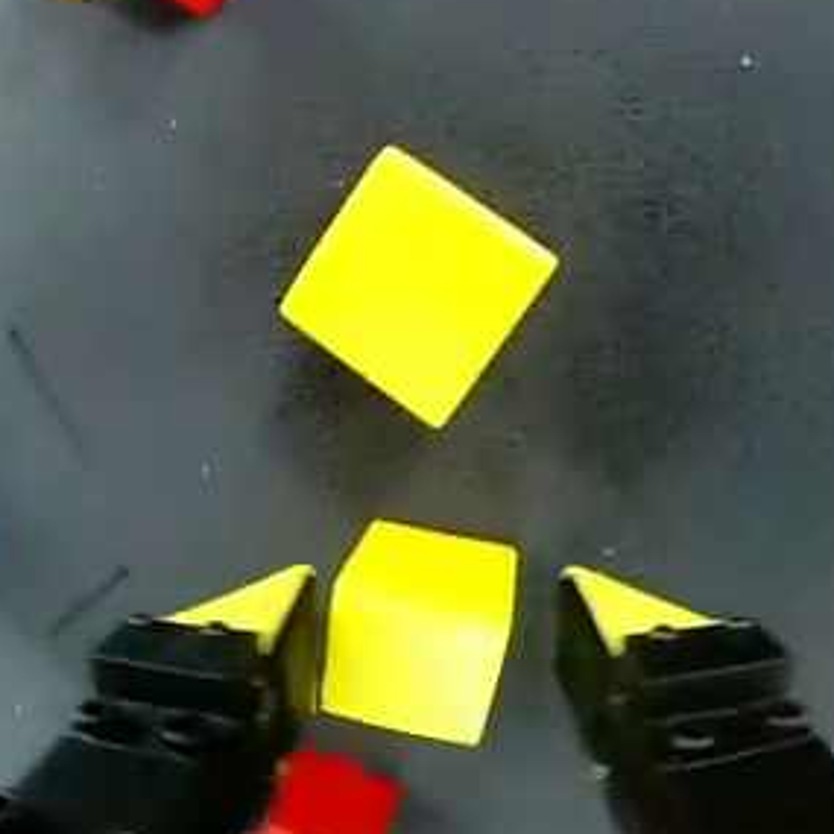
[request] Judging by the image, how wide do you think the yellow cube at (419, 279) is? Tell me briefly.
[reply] Looks like 2.9 cm.
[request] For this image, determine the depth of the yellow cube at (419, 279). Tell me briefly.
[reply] About 8.5 cm.
